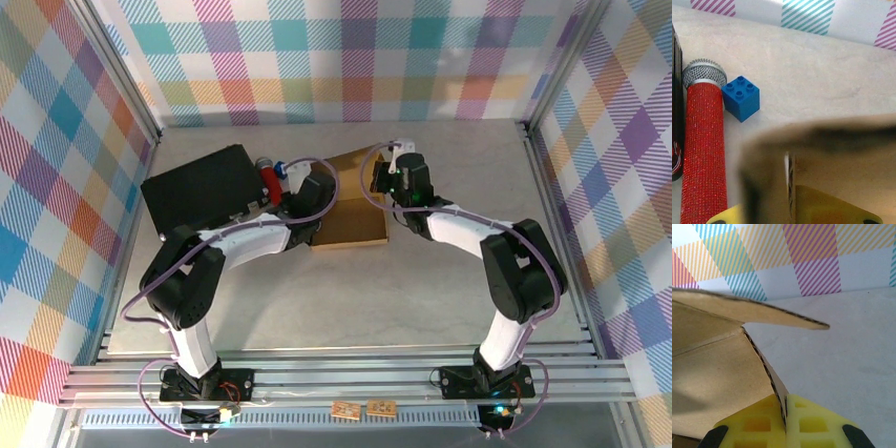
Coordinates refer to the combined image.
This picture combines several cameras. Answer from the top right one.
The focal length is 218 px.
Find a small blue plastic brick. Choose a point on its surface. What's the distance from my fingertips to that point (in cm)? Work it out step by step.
Where the fingertips would meet: pixel (794, 198), depth ≈ 9.3 cm
Small blue plastic brick: pixel (741, 98), depth ≈ 24.0 cm
Forward = object depth - fingertip depth = 24.0 - 9.3 = 14.7 cm
Right of the fingertips ≈ -5.7 cm
Down from the fingertips ≈ -5.5 cm
Straight-line distance = √(forward² + right² + down²) = √(14.7² + (-5.7)² + (-5.5)²) = 16.7 cm
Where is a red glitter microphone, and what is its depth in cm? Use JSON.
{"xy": [703, 165], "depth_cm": 19.2}
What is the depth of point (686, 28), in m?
0.367
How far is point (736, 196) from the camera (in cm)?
21.6
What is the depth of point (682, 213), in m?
0.174
